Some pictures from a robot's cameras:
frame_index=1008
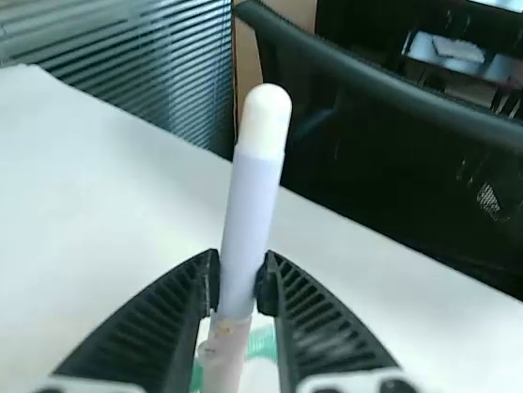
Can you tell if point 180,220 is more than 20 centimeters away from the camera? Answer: Yes.
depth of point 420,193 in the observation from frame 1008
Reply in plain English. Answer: Approximately 52.6 centimeters.
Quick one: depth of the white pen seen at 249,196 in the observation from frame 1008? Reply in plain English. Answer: Its depth is about 12.3 centimeters.
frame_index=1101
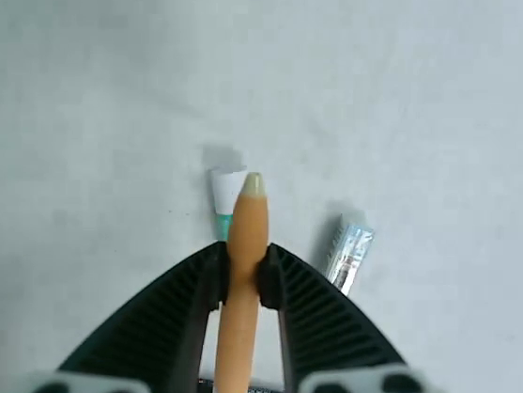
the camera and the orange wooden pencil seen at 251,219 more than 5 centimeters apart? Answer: Yes.
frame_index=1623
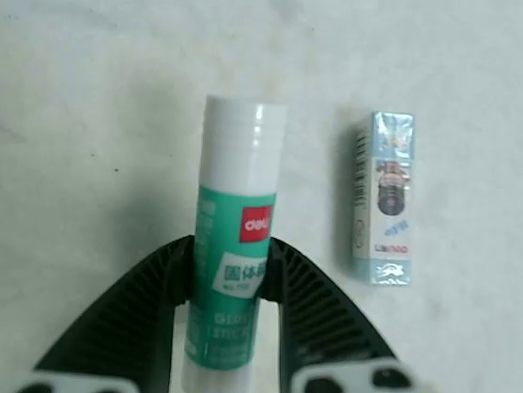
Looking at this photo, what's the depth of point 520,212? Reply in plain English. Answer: Somewhere near 16.8 centimeters.
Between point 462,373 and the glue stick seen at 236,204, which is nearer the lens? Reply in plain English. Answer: That's the glue stick seen at 236,204.
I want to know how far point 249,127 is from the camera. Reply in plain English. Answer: Its depth is about 10.6 centimeters.
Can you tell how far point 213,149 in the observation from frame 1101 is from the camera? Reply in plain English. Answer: 21.9 centimeters from the camera.
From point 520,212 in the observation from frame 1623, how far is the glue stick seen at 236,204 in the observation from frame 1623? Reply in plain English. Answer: About 12.3 centimeters.
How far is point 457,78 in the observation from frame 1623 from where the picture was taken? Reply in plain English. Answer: The depth is 17.0 centimeters.
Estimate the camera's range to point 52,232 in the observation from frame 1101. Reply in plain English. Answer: Its depth is about 22.4 centimeters.
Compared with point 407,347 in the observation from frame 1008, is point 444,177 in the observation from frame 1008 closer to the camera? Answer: No.
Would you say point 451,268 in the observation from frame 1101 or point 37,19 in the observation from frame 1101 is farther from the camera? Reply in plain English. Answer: Point 451,268 in the observation from frame 1101 lies farther out.
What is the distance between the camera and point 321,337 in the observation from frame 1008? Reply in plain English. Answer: 9.3 centimeters.
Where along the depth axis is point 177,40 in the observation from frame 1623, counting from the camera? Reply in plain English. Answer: It's roughly 15.7 centimeters from the lens.
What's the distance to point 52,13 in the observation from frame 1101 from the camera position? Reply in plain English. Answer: Roughly 19.7 centimeters.
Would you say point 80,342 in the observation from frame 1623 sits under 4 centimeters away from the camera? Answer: No.
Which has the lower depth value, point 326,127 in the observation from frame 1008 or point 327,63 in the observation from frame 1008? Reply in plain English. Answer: Going with point 327,63 in the observation from frame 1008.
